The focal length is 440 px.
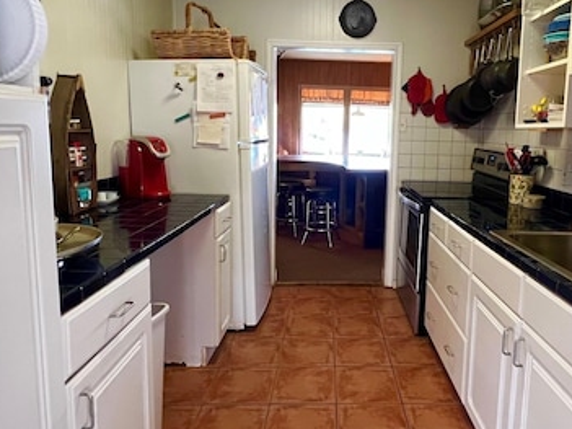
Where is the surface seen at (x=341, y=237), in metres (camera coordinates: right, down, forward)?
(0.68, 0.25, 5.09)

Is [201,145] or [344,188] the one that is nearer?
[201,145]

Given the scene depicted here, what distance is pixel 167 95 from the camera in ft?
8.44

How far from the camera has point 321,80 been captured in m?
7.01

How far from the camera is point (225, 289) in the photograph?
2671 mm

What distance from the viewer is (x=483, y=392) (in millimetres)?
1667

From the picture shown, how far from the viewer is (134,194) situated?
2.49 metres

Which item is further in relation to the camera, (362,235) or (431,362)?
(362,235)

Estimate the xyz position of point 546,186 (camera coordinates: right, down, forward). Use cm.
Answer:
(146, -16, 226)

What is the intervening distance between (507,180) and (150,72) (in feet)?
7.05

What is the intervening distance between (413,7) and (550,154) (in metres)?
1.61

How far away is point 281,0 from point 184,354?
2.50m

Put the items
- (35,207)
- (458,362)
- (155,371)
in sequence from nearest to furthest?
(35,207) < (155,371) < (458,362)

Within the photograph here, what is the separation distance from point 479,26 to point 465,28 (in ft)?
0.56

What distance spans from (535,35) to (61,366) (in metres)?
2.29

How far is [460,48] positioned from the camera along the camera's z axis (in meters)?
3.15

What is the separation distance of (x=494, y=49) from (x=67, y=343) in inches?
110

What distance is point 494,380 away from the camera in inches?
60.9

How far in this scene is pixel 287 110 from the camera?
23.3 feet

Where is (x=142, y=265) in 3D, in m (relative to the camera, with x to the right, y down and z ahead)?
(-0.43, 0.15, 1.43)

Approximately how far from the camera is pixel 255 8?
322 cm

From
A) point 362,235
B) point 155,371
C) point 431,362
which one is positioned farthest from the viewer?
point 362,235

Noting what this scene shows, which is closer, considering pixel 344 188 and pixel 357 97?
pixel 344 188
